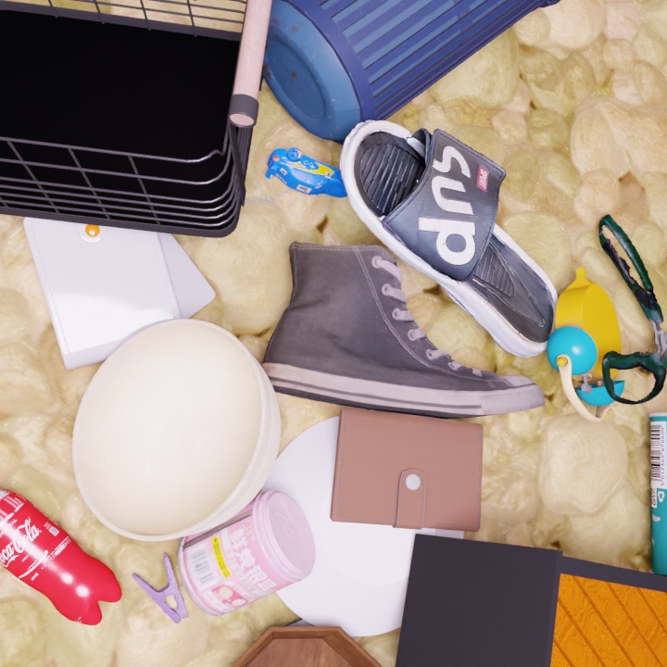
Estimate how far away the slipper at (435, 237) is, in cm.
66.7
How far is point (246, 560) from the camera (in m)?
0.57
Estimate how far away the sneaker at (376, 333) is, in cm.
67.6
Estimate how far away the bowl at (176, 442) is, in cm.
59.8
